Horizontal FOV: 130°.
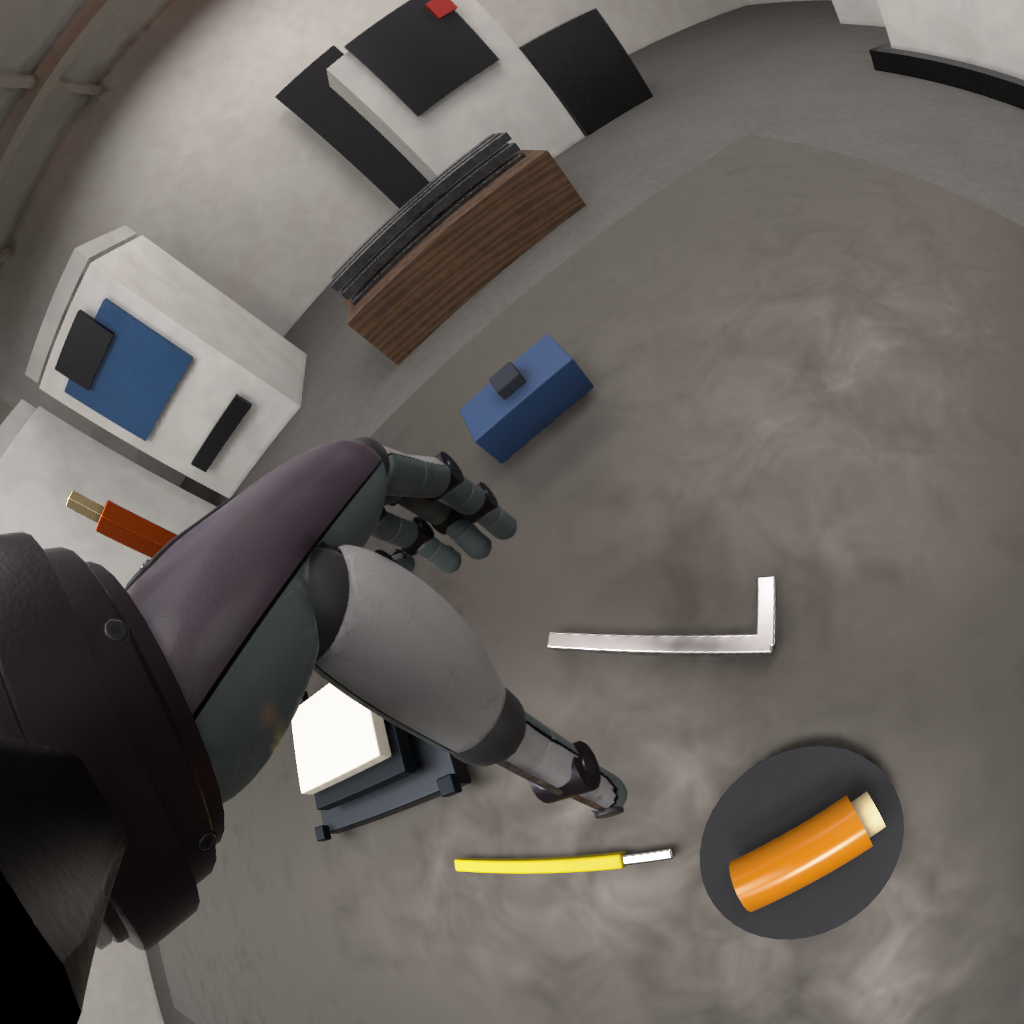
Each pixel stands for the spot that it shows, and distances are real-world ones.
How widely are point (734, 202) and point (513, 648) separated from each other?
560mm

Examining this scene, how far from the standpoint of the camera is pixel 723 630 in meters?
0.261

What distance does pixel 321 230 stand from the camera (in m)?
5.268

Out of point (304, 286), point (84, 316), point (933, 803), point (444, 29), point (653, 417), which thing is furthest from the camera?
point (304, 286)

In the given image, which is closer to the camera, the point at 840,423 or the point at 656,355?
the point at 840,423

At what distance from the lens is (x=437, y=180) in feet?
7.424

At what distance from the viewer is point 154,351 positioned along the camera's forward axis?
2752mm

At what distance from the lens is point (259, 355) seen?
11.865 ft

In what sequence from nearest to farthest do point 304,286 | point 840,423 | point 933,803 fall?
point 933,803 < point 840,423 < point 304,286

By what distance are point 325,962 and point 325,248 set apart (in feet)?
23.771

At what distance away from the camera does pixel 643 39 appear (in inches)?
162.46

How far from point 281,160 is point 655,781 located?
720.8cm

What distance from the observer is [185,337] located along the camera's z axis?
2856 millimetres

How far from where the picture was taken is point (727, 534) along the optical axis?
0.286m

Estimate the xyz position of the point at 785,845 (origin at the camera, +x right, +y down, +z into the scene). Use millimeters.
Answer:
(134, 164, 151)

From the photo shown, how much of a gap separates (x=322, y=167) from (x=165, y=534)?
6843 mm

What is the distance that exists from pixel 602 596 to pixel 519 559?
0.089 m

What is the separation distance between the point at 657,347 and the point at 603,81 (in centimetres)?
433.4

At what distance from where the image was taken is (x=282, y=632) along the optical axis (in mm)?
63

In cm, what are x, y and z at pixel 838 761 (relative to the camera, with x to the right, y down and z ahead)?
(17.6, 13.5, 17.3)

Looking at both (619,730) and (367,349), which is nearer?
(619,730)

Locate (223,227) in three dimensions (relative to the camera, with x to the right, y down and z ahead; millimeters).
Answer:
(-4110, -4053, 4624)

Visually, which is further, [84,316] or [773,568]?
[84,316]
